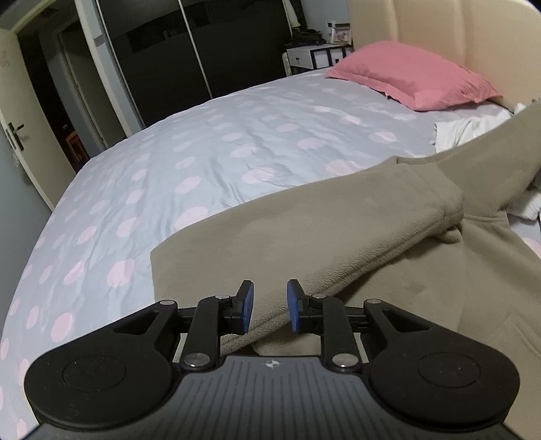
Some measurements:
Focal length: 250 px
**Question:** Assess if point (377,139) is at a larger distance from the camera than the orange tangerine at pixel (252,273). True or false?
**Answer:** This photo doesn't show any orange tangerine.

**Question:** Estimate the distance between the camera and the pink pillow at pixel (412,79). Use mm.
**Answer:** 709 millimetres

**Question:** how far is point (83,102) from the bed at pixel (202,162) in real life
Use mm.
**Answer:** 3205 millimetres

